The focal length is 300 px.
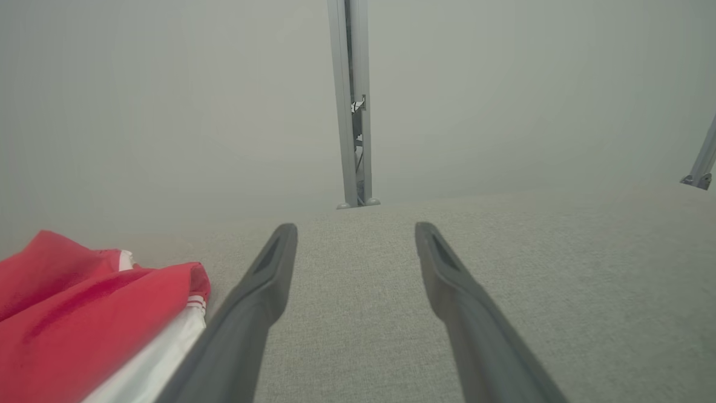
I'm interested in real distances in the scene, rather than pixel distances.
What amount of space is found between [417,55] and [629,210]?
0.480 m

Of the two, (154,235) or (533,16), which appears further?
(533,16)

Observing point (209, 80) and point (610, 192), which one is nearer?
point (610, 192)

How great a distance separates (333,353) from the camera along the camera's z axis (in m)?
0.225

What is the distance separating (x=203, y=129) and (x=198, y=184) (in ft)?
0.441

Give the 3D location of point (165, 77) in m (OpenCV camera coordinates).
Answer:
(-0.388, -0.251, 0.598)

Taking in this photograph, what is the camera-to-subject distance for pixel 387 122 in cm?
70.3

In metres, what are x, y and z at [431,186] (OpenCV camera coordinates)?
(0.194, -0.041, 0.789)

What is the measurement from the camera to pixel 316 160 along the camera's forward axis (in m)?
0.715

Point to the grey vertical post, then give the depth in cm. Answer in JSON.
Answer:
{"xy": [352, 100], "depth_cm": 67.9}

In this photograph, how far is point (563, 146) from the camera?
769mm

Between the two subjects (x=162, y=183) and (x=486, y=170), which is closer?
(x=162, y=183)

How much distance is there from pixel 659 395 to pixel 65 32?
94.8 centimetres

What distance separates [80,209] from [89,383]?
0.716m

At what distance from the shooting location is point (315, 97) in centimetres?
65.2

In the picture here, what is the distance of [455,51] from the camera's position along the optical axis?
2.126ft

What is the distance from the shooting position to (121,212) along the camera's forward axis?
2.330 feet

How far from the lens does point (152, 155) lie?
66.2cm
